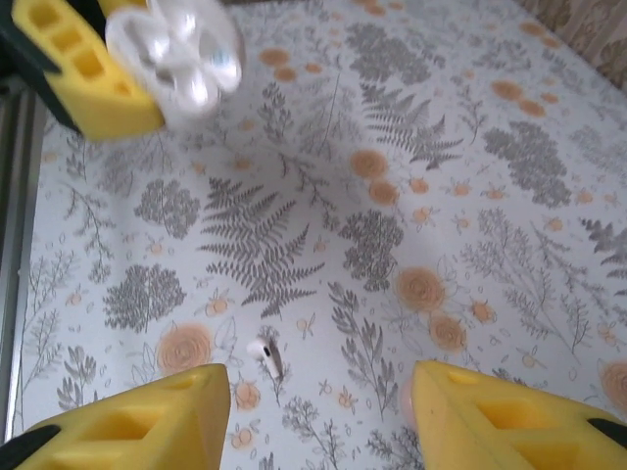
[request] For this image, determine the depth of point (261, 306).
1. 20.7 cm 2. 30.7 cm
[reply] 2. 30.7 cm
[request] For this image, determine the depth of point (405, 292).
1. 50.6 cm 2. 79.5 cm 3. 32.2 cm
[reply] 3. 32.2 cm
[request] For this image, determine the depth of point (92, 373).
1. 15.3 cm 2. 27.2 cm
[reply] 2. 27.2 cm
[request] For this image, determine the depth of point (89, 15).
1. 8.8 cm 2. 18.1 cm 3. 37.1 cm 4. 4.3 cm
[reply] 2. 18.1 cm
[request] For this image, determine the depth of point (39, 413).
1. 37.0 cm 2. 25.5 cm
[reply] 2. 25.5 cm
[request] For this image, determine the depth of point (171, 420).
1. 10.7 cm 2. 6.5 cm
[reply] 2. 6.5 cm
